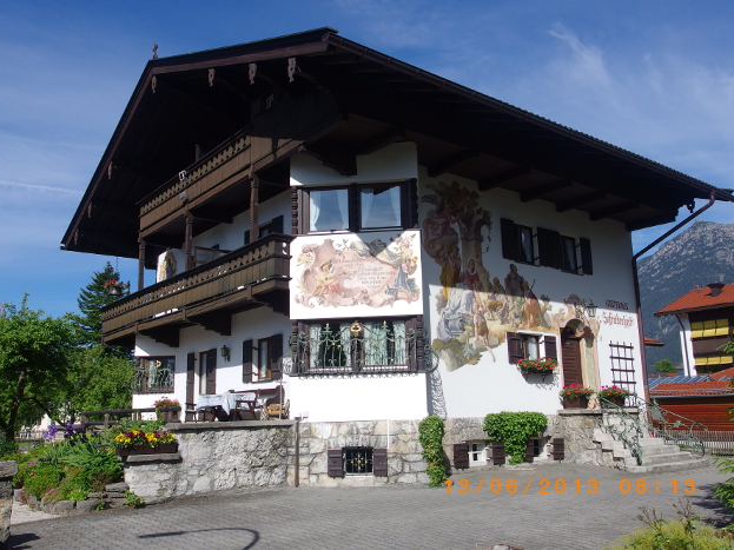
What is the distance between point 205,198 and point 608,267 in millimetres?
11790

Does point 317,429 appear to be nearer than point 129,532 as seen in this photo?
No

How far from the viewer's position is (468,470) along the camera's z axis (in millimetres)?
14834

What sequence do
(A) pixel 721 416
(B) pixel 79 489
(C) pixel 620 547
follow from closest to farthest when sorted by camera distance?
(C) pixel 620 547, (B) pixel 79 489, (A) pixel 721 416

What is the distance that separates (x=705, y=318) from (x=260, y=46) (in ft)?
110

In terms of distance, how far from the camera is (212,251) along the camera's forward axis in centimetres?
1980

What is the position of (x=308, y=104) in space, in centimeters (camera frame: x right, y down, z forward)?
(-124, -360, 1432)

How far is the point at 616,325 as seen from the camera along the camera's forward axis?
1980 centimetres

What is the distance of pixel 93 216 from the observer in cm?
2347

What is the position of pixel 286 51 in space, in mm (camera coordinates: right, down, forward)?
(-1536, -4291, 13019)

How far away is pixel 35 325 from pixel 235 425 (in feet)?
36.6

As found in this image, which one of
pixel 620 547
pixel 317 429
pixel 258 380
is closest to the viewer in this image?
pixel 620 547

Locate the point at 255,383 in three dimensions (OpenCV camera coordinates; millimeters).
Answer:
(-2824, 2734, 17133)

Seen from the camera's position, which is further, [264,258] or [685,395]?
[685,395]

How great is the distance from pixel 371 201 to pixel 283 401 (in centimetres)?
496

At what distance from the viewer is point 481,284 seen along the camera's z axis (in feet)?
53.3

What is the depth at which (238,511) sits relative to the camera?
37.1 ft

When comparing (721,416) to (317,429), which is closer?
(317,429)

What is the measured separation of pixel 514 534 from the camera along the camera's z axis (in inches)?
363

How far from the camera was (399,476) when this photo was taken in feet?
44.9

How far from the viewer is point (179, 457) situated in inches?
496

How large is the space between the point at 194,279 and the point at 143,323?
377 cm

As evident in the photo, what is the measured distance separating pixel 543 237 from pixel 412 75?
7254 mm
